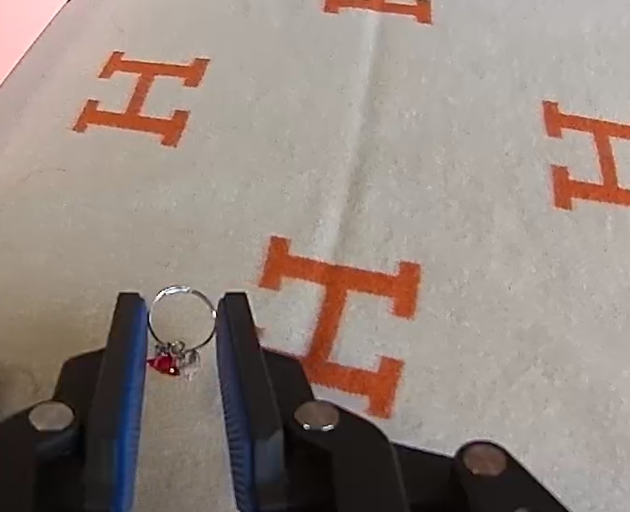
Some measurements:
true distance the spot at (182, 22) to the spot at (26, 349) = 14.9 centimetres
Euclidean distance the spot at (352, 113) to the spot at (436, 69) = 3.8 centimetres
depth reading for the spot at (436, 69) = 19.4 centimetres
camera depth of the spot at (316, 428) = 8.4 centimetres
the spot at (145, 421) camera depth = 14.2 centimetres
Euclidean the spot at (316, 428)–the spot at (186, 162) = 12.2 centimetres
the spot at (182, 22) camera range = 21.6 centimetres
